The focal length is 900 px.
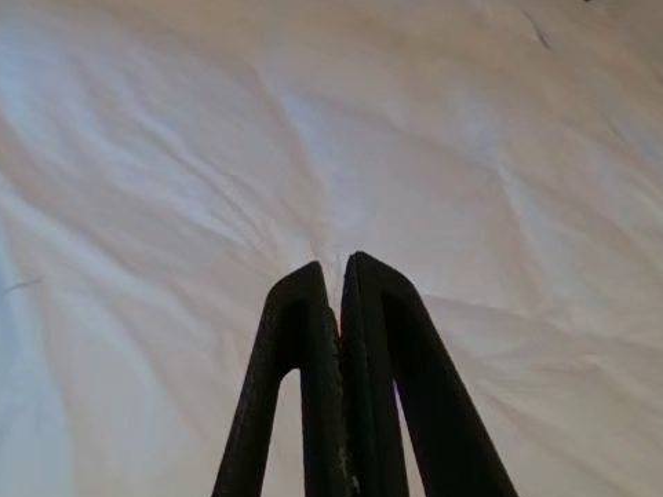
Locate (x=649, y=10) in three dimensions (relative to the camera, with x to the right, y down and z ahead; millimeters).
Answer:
(707, -529, 2130)

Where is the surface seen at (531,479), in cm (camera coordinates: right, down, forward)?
(14.0, 16.5, 63.7)

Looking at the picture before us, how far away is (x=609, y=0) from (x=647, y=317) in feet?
4.482

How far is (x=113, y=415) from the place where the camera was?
45.9 centimetres

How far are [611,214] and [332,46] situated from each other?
47.1 cm

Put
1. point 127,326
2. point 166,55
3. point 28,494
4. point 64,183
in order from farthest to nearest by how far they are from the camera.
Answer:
1. point 166,55
2. point 64,183
3. point 127,326
4. point 28,494

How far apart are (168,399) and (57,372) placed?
0.063m

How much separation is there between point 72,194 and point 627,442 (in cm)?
51.4

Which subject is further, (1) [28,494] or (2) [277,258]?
(2) [277,258]

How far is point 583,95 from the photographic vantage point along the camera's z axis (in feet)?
5.390

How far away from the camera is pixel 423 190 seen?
3.075 feet

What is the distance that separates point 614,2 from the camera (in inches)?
86.81

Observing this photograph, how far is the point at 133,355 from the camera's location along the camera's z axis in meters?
0.492

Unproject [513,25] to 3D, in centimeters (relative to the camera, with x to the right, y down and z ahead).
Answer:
(32.8, -40.6, 172.5)

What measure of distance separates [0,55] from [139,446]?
345mm

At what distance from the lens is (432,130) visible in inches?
42.69

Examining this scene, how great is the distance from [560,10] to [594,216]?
2.996ft

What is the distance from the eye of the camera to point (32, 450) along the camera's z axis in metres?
0.428

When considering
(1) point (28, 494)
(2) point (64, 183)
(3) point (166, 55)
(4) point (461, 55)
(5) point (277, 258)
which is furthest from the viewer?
(4) point (461, 55)

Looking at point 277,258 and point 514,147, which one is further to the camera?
point 514,147

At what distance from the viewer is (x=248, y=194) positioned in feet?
2.368

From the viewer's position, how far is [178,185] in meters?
0.667

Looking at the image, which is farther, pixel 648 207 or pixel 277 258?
pixel 648 207
